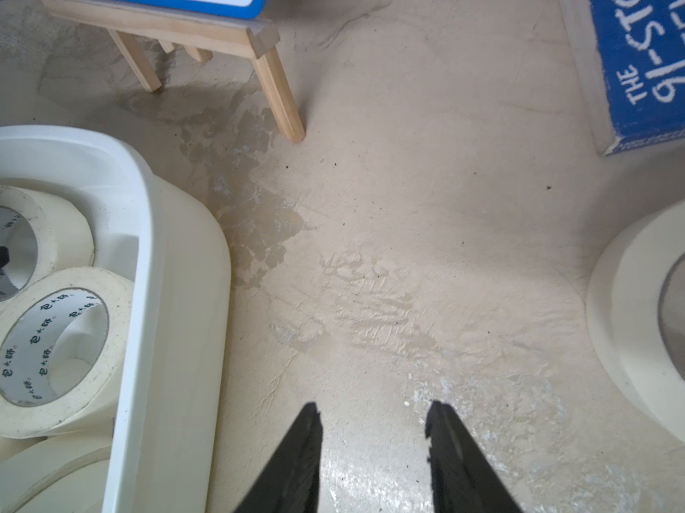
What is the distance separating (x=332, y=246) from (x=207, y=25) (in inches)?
5.69

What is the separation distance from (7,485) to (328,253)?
0.22m

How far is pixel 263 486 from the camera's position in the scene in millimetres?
68

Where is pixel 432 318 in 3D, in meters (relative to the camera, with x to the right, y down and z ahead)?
(0.060, 0.038, 0.202)

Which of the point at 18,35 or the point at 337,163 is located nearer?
the point at 337,163

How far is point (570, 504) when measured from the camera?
0.16 meters

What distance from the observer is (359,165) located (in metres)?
0.23

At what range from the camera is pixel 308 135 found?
25.5 cm

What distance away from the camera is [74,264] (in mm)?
311

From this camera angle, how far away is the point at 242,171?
0.916 ft

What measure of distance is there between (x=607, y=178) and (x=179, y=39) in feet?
0.89

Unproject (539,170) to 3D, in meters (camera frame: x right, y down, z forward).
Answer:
(0.124, -0.051, 0.182)

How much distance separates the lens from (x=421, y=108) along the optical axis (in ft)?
0.72

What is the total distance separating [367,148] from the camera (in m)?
0.23

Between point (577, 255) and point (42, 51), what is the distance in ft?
2.07

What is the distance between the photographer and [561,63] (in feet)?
0.60

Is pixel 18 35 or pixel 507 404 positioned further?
pixel 18 35

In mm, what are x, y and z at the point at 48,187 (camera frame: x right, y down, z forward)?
(-279, -63, 329)

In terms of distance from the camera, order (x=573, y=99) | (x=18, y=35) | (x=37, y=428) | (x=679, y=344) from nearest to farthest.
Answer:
(x=679, y=344), (x=573, y=99), (x=37, y=428), (x=18, y=35)

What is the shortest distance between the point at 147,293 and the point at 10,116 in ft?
1.51

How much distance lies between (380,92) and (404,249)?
115 mm

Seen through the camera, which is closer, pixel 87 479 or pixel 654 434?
pixel 654 434

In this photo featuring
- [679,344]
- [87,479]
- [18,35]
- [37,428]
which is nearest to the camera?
[679,344]
